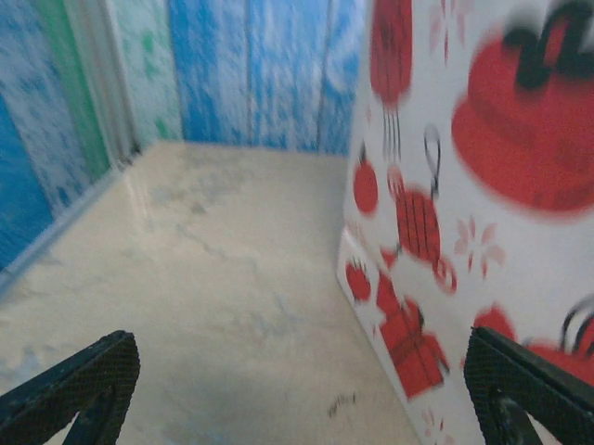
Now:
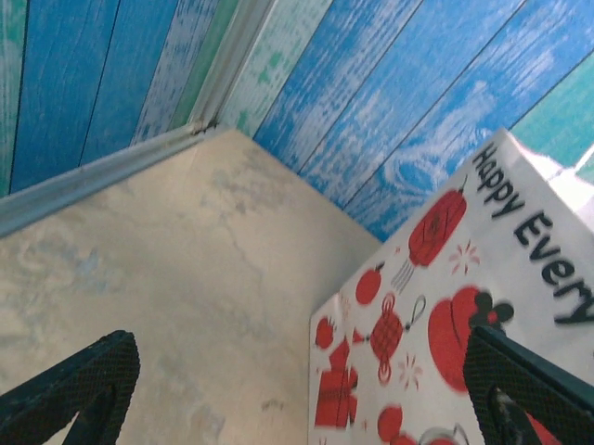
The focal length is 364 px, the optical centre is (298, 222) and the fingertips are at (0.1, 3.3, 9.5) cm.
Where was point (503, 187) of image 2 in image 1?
out of view
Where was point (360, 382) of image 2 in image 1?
[425, 310]
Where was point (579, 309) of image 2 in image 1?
out of view
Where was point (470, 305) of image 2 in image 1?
[502, 63]
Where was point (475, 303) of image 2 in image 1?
[510, 50]
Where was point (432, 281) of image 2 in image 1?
[428, 98]
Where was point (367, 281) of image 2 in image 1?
[360, 183]
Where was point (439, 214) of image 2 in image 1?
[385, 19]
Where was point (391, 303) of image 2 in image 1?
[398, 182]
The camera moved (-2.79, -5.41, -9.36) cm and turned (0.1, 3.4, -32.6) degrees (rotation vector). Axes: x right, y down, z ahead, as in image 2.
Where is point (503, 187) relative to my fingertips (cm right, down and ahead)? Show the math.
In image 1: out of view, so can't triangulate
Depth by eye ~ 21.3 cm
Right of the camera = (x - centre x) * depth / focal length = (503 - 298) * 21.3 / 364 = 12.0 cm
Down from the camera = (y - centre y) * depth / focal length = (187 - 222) * 21.3 / 364 = -2.0 cm
Offset = (right, down, depth) - fingertips = (12.0, -2.0, 21.3) - (0.1, 3.3, 9.5) = (11.9, -5.3, 11.8) cm
Is that point where the fingertips would close? no
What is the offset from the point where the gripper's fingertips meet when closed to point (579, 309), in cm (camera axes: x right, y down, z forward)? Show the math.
In image 1: out of view, so can't triangulate
Depth by eye ~ 15.2 cm
Right of the camera ~ 11.9 cm
Down from the camera ~ 3.7 cm
Offset = (right, down, depth) - fingertips = (11.9, 3.7, 15.2) - (0.1, 3.3, 9.5) = (11.8, 0.4, 5.7) cm
Is that point where the fingertips would close? no
